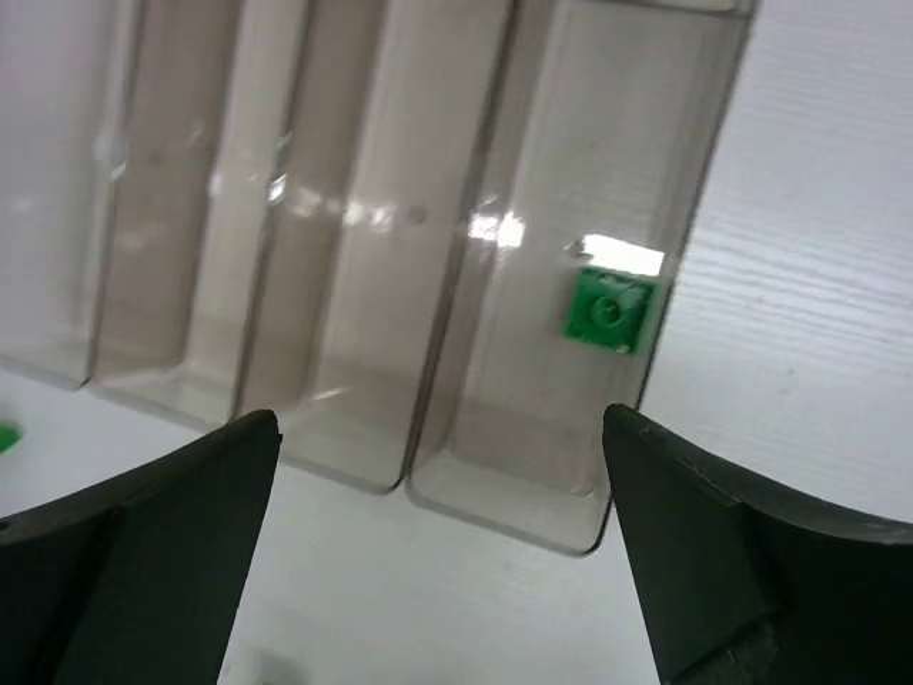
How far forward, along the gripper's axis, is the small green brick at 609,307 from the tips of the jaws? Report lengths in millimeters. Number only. 83
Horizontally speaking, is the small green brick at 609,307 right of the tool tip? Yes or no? Yes
